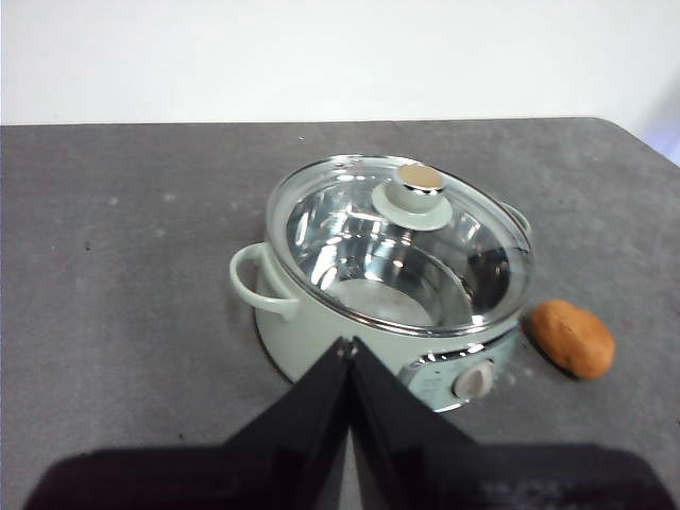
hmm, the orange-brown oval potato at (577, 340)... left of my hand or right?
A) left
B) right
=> B
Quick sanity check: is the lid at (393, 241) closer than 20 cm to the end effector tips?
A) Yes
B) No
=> B
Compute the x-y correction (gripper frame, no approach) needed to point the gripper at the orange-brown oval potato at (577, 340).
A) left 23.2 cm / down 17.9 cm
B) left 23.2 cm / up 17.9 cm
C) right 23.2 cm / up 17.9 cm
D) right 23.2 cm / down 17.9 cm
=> D
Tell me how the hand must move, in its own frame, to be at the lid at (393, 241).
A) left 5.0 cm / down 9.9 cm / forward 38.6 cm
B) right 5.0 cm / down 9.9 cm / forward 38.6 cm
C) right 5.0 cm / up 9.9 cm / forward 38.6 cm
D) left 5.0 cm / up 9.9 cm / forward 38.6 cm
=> B
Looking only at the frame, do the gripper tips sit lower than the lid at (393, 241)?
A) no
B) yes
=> B
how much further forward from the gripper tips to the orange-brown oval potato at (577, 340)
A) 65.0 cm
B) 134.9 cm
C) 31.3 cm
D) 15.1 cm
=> C
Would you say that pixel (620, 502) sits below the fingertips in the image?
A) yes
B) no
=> A
